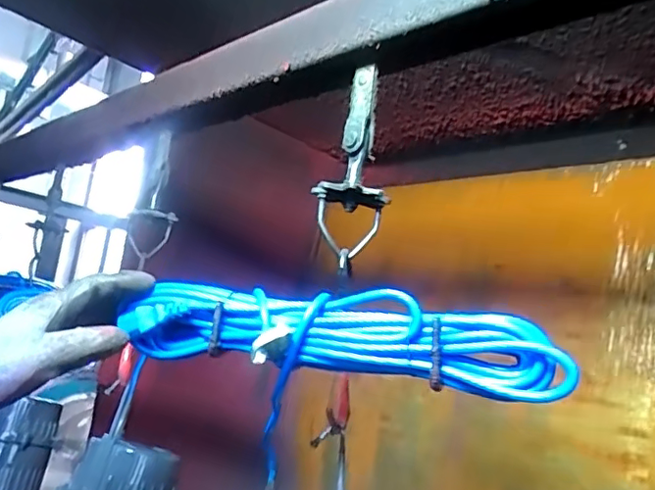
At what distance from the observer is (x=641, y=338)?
3.448ft

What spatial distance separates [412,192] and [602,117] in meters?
0.477

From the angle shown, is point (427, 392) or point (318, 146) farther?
point (318, 146)

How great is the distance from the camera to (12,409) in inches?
40.13

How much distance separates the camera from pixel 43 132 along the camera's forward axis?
115.7cm

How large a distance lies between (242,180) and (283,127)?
203 mm

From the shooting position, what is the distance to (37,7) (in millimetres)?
1186

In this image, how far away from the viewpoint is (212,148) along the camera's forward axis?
1550mm

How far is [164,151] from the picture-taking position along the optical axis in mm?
846

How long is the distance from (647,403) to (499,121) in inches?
27.28

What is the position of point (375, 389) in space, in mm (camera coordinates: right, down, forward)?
(121, 367, 1425)

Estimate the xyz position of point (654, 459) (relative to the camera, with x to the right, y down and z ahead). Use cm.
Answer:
(57.4, 37.6, 98.6)

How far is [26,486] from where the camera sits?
1.036 m

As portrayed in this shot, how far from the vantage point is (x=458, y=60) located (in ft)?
3.727

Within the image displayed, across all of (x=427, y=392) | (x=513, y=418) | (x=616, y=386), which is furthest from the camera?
(x=427, y=392)

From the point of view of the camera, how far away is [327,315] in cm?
46.8

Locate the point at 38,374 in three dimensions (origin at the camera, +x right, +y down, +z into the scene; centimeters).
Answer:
(-21.1, 9.5, 41.1)

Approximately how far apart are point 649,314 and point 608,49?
0.491 metres

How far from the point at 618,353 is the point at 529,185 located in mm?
401

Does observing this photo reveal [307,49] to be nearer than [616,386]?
Yes

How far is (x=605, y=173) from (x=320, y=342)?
0.929m

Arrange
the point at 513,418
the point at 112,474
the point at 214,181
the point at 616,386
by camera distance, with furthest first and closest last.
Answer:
1. the point at 214,181
2. the point at 513,418
3. the point at 616,386
4. the point at 112,474

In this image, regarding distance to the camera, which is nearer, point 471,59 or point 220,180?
point 471,59
